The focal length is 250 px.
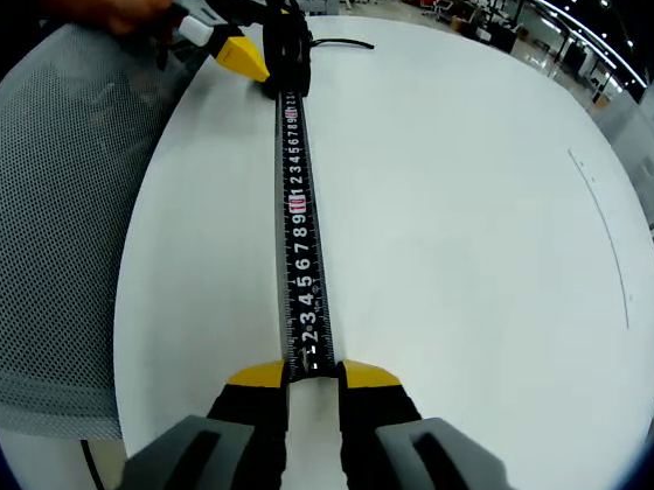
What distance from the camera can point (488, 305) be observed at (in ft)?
0.464

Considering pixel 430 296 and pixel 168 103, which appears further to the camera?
pixel 168 103

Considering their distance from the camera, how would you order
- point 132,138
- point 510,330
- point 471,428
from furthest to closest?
1. point 132,138
2. point 510,330
3. point 471,428

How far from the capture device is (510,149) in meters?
0.210

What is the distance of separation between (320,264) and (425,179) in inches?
4.48

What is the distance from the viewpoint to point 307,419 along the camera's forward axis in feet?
0.370

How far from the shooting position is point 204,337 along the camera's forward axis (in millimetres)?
129

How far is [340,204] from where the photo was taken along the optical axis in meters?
0.168

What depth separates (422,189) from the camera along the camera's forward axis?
6.95 inches

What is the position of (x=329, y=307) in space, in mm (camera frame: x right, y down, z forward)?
(2, 36, 140)

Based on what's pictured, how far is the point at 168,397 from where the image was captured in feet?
0.362

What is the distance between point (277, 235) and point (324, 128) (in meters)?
0.111

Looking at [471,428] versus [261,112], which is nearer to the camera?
[471,428]

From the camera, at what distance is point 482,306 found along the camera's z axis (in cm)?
14.1

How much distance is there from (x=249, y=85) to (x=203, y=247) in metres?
0.207

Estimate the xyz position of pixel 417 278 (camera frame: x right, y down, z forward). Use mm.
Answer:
(58, 21, 149)

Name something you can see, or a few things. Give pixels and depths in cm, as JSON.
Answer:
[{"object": "case", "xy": [290, 46], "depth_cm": 17.1}, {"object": "numbered blade", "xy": [297, 208], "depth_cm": 14.6}]

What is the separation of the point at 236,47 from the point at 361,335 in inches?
8.92
